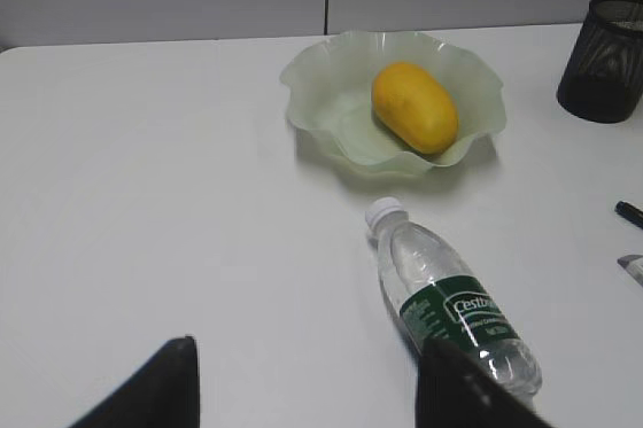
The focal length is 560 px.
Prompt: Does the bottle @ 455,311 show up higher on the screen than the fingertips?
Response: yes

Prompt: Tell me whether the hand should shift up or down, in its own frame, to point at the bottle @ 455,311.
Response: down

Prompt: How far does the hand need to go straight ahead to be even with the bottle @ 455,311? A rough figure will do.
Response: 22 centimeters

